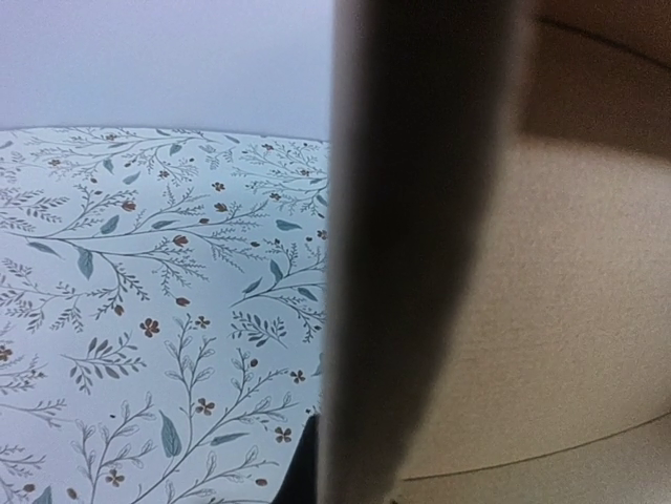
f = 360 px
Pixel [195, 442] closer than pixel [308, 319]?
Yes
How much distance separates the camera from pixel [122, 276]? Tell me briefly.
Pixel [122, 276] has a depth from the camera of 0.280 m.
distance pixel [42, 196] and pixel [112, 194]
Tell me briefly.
The Euclidean distance from pixel [42, 196] to pixel [112, 194] measures 0.083 m.
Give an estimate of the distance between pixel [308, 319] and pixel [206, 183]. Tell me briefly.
The actual distance between pixel [308, 319] and pixel [206, 183] is close to 0.215 m.
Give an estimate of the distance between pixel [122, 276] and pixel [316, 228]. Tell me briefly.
Between pixel [122, 276] and pixel [316, 228], the distance is 0.237 m.
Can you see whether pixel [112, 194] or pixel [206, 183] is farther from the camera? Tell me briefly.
Of pixel [112, 194] and pixel [206, 183], the more remote from the camera is pixel [206, 183].
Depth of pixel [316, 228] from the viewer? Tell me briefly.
The camera is separated from pixel [316, 228] by 0.441 m.
